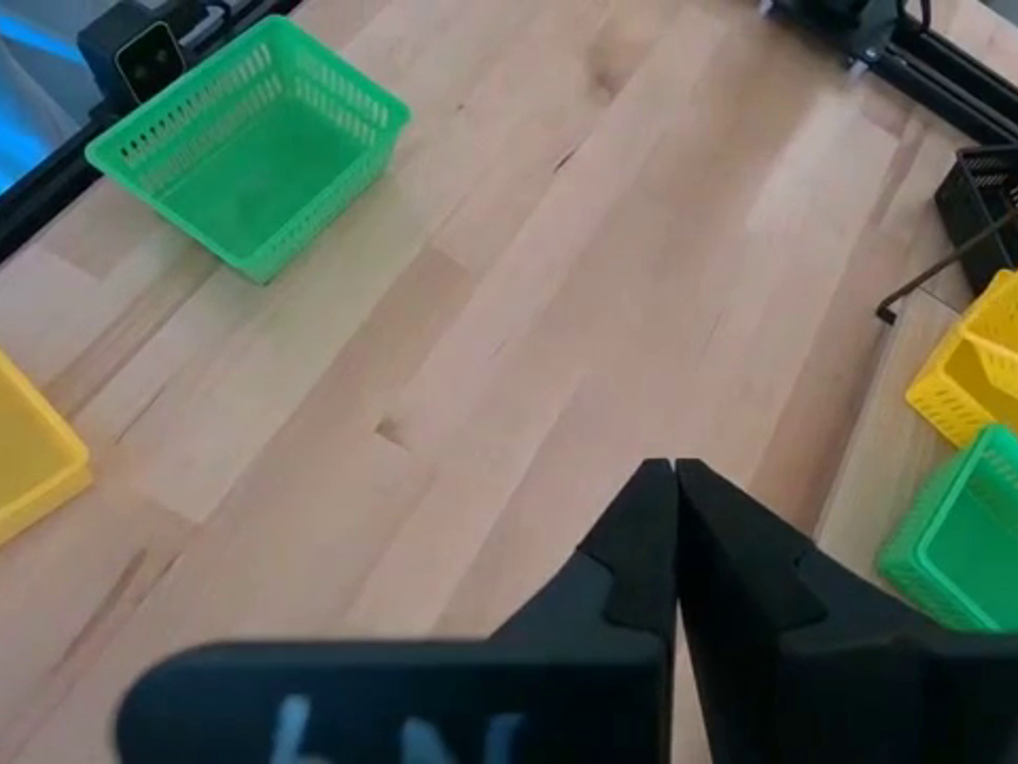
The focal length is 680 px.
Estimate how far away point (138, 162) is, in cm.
41.5
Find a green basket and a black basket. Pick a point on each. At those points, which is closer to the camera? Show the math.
Green basket: pixel (253, 149), depth: about 47.1 cm
Black basket: pixel (997, 179), depth: about 62.9 cm
Compare the depths: 47.1 < 62.9
Closer: green basket
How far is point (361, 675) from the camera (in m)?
0.033
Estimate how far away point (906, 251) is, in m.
0.605
